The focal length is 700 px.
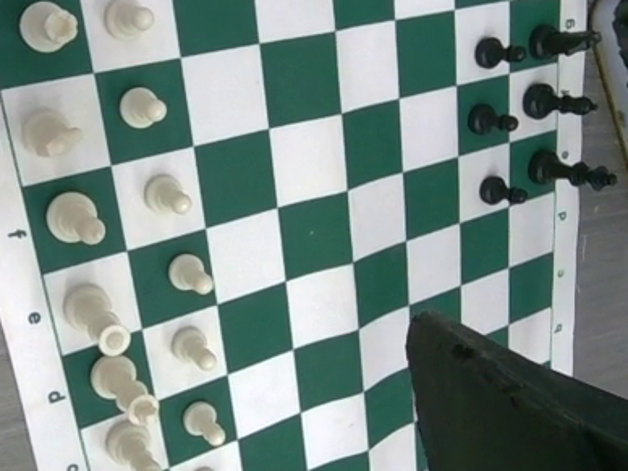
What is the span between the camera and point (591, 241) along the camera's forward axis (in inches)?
18.25

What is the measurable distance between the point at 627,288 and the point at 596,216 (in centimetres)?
7.0

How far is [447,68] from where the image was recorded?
14.13 inches

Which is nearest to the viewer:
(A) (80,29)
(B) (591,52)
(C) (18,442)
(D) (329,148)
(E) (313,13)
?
(A) (80,29)

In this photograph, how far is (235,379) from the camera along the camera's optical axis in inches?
13.08

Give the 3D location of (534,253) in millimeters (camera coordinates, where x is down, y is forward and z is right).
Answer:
(10, 433, 127)

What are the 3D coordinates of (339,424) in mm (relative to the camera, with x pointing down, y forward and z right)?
(101, 377, 12)

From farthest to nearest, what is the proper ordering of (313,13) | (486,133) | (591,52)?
(591,52)
(486,133)
(313,13)

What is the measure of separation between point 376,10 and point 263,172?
91 millimetres

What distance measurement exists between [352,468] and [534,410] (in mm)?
313

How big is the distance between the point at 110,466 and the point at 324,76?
20.0 cm

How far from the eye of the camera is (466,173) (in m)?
0.385

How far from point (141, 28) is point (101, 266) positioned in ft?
0.318

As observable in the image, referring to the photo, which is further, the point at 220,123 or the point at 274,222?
the point at 274,222

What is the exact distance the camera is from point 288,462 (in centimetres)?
36.5

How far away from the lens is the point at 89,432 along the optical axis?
295 millimetres

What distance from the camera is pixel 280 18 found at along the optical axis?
0.298 meters

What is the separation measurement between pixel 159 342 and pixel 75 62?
4.92 inches

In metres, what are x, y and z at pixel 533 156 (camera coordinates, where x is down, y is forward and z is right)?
(-0.044, 0.411, 0.120)

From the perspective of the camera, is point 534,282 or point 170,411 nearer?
point 170,411

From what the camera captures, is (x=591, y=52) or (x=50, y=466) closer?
(x=50, y=466)

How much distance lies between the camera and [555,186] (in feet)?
1.405

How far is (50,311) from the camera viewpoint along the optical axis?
271 mm
